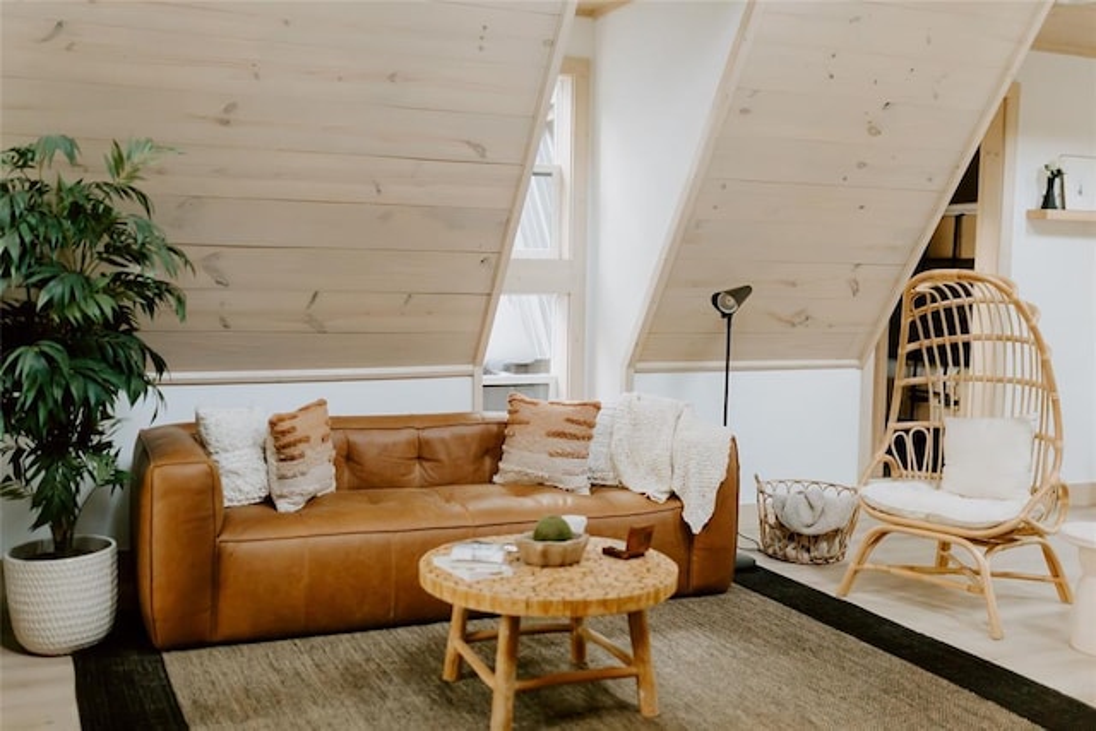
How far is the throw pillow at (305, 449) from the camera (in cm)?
354.9
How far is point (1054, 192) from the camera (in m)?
5.395
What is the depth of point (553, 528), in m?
2.873
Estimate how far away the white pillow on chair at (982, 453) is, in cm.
382.8
